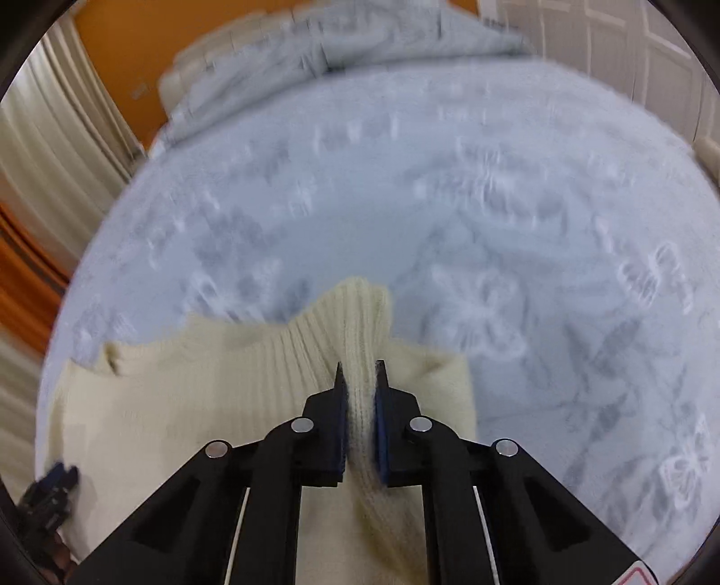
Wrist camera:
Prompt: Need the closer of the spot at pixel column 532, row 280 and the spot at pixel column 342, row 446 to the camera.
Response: the spot at pixel column 342, row 446

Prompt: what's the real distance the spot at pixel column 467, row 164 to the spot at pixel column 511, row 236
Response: about 0.109m

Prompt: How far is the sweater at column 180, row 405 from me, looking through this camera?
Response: about 0.169m

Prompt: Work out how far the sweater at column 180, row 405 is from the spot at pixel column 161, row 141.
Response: about 1.057m

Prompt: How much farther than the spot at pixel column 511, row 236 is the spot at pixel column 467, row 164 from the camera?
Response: about 0.060m

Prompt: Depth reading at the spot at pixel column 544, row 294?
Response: about 0.157m

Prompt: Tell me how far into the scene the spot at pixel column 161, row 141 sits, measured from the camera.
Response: about 0.710m

